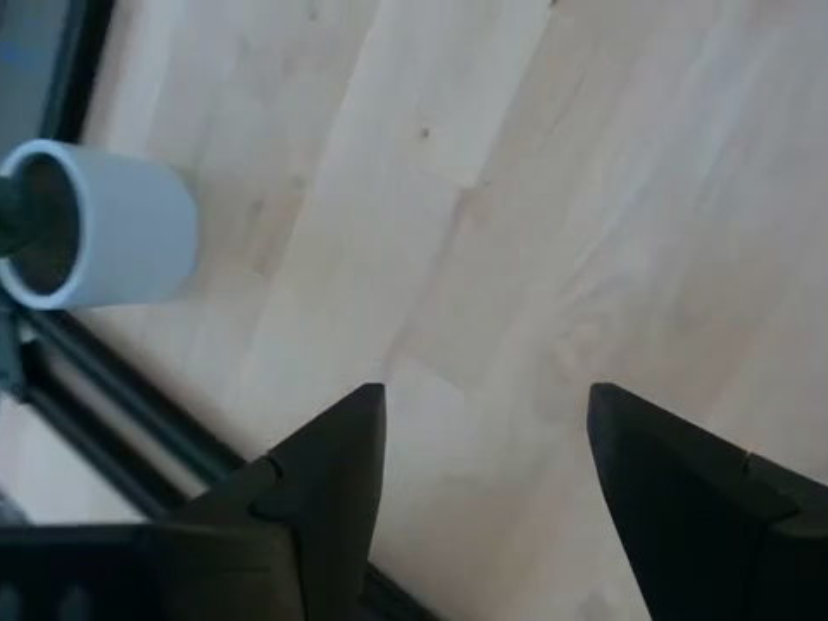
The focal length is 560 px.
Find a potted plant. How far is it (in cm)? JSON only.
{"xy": [81, 218], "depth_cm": 29.5}
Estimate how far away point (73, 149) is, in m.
0.310
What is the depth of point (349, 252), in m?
0.312
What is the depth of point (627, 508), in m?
0.089
